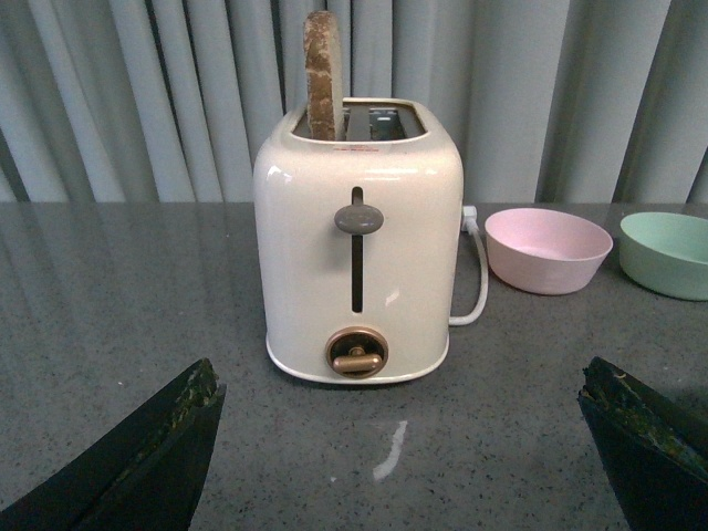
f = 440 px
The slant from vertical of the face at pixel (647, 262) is 15°.
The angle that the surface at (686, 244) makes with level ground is 74°.
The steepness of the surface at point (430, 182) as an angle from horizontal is 66°.
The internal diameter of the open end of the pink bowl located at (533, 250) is 11.1 cm.
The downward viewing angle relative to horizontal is 29°.
